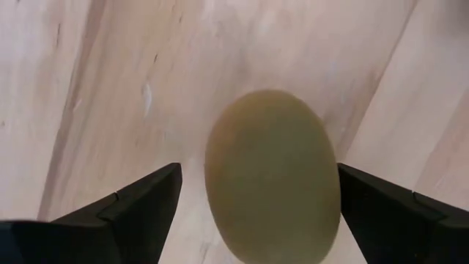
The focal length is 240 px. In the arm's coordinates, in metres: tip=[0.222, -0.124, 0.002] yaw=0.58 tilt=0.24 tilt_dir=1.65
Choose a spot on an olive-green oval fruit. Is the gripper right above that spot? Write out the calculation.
Olive-green oval fruit: pixel (271, 176)
Spot straight below the gripper: (258, 175)
Gap right in the picture ~ -0.001 m
Gap up in the picture ~ 0.009 m
Picture right, in the arm's axes = (cos(yaw), sin(yaw)) = (cos(0.58), sin(0.58)) = (0.836, 0.548)
Picture up, in the arm's axes = (-sin(yaw), cos(yaw)) = (-0.548, 0.836)
Move = gap right * picture right + gap up * picture up = -0.001 * (0.836, 0.548) + 0.009 * (-0.548, 0.836) = (-0.006, 0.007) m
New position = tip + move = (0.222, -0.124) + (-0.006, 0.007) = (0.216, -0.117) m
Distance to move = sqrt((-0.006)**2 + 0.007**2) = 0.009 m
Lined up (within 0.02 m)? 0.009 < 0.02, so yes
